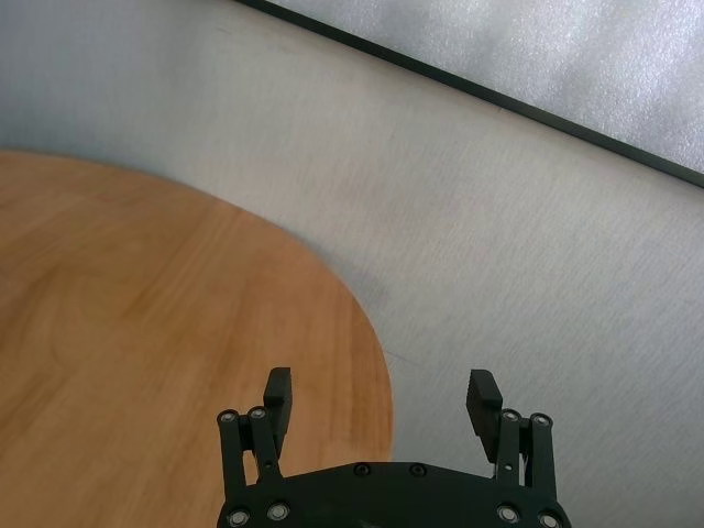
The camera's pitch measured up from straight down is 63 deg.
